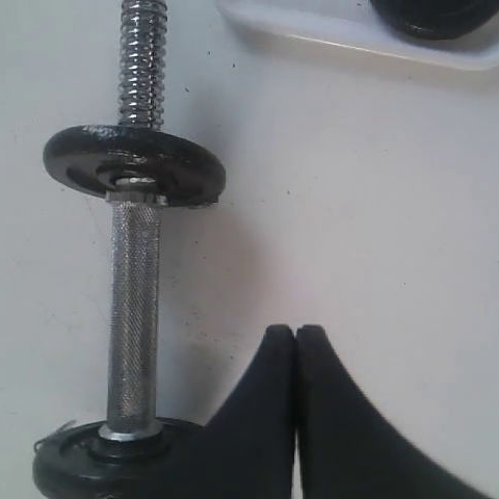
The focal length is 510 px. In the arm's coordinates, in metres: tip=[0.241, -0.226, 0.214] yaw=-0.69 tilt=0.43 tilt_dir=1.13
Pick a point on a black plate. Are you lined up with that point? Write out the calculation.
Black plate: at (435, 16)
Going straight down, the gripper lands at: (325, 296)
Gap right in the picture ≈ 0.065 m
Gap up in the picture ≈ 0.164 m
Picture right, in the arm's axes = (cos(yaw), sin(yaw)) = (cos(-0.69), sin(-0.69)) = (0.771, -0.637)
Picture up, in the arm's axes = (-sin(yaw), cos(yaw)) = (0.637, 0.771)
Move = gap right · picture right + gap up · picture up = 0.065 · (0.771, -0.637) + 0.164 · (0.637, 0.771) = (0.155, 0.085) m
New position = tip + move = (0.241, -0.226) + (0.155, 0.085) = (0.396, -0.141) m
Length of the move = √(0.155² + 0.085²) = 0.177 m
Lined up (within 0.02 m)? 0.177 ≥ 0.02, so no
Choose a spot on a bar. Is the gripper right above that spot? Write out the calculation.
Bar: at (134, 300)
Going straight down, the gripper lands at: (325, 296)
Gap right in the picture ≈ -0.096 m
Gap up in the picture ≈ 0.001 m
Picture right, in the arm's axes = (cos(yaw), sin(yaw)) = (cos(-0.69), sin(-0.69)) = (0.771, -0.637)
Picture up, in the arm's axes = (-sin(yaw), cos(yaw)) = (0.637, 0.771)
Move = gap right · picture right + gap up · picture up = -0.096 · (0.771, -0.637) + 0.001 · (0.637, 0.771) = (-0.073, 0.062) m
New position = tip + move = (0.241, -0.226) + (-0.073, 0.062) = (0.168, -0.164) m
Length of the move = √((-0.073)² + 0.062²) = 0.096 m
Lined up (within 0.02 m)? 0.096 ≥ 0.02, so no
